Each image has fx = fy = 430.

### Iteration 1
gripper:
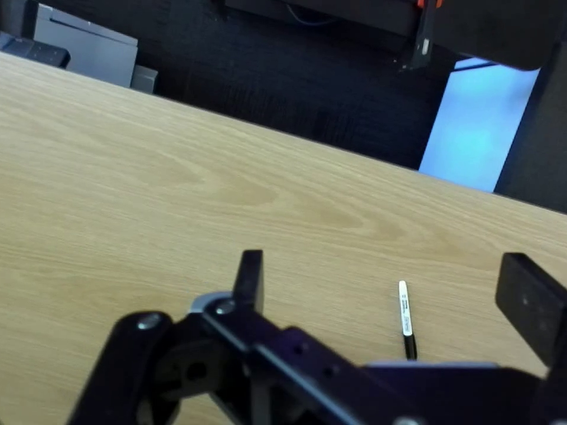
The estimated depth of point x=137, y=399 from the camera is 0.084 m.
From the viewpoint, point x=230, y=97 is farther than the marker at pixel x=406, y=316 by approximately 0.709 m.
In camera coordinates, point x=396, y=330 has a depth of 0.649 m.

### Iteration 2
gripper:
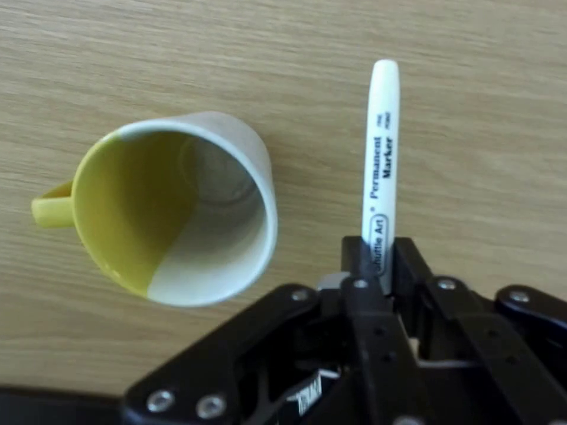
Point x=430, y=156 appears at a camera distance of 0.287 m.
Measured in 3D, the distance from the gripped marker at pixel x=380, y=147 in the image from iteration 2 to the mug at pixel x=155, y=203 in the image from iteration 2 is 0.174 m.
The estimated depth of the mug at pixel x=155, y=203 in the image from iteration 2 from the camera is 0.283 m.
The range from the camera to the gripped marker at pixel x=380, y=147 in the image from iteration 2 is 0.155 m.
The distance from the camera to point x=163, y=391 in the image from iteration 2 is 0.086 m.
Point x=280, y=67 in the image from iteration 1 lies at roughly 1.307 m from the camera.
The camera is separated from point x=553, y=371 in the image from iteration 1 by 0.083 m.
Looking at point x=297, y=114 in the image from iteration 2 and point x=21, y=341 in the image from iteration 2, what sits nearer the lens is point x=297, y=114 in the image from iteration 2.
